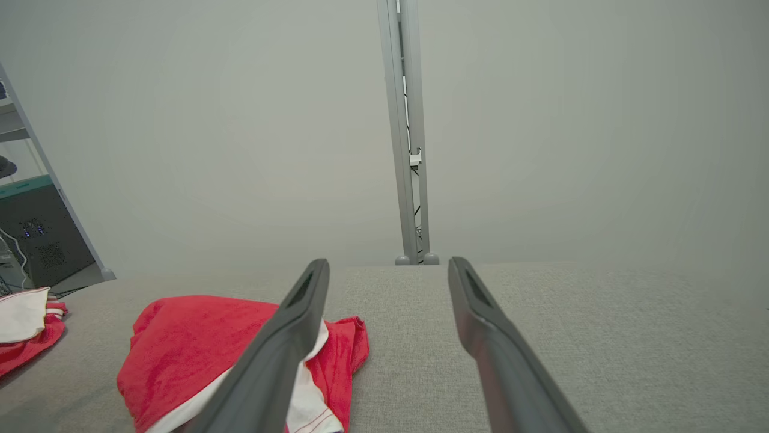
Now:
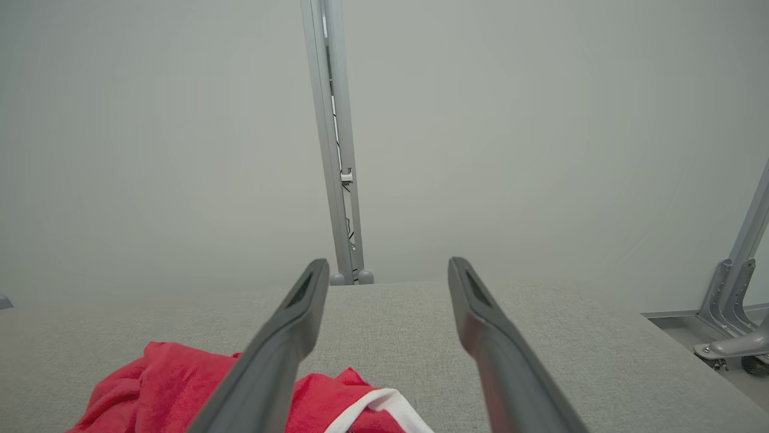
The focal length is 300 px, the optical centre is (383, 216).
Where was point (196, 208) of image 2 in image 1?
[273, 190]
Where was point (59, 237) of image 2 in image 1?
[155, 216]
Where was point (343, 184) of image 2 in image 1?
[412, 168]
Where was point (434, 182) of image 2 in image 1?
[507, 163]
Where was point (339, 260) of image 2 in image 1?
[405, 242]
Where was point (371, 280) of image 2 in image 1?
[436, 262]
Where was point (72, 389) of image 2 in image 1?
hidden
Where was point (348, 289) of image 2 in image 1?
[425, 268]
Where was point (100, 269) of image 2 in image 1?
[189, 246]
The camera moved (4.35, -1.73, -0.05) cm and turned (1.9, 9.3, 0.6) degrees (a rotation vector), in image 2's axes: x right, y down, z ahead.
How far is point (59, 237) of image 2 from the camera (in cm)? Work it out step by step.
In image 1: (155, 216)
Lens distortion: too large to triangulate
Depth by eye ≈ 70.2 cm
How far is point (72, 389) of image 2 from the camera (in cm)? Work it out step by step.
In image 1: hidden, so can't triangulate
Depth by eye ≈ 28.5 cm
